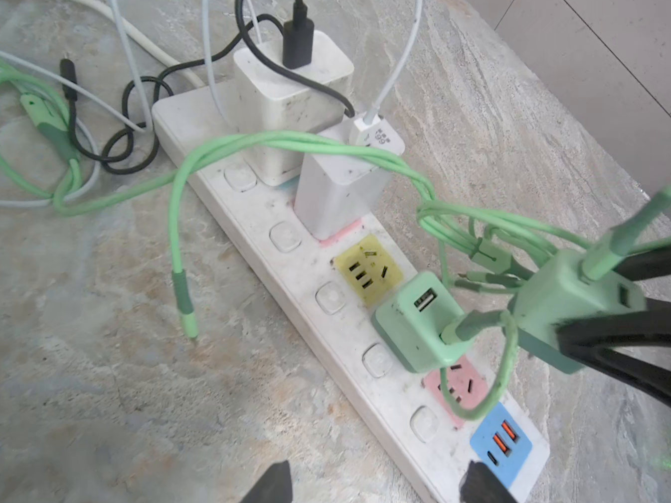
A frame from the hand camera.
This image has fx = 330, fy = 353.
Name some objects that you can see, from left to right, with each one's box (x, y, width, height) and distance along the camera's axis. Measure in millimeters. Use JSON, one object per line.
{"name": "green cable", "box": [52, 173, 122, 44], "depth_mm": 182}
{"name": "white charger", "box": [220, 30, 134, 156], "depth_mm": 153}
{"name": "white charger", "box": [294, 119, 111, 122], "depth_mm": 162}

